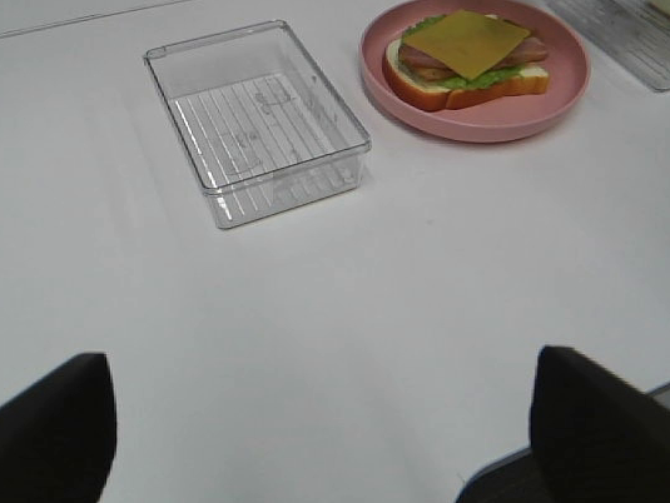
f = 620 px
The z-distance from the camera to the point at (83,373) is 0.105 metres.
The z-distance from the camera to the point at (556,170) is 0.516 metres.
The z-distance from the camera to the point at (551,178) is 0.511 metres.
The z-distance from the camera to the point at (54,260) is 0.447 metres.
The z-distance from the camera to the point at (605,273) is 0.450 metres.
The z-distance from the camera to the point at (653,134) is 0.548 metres.
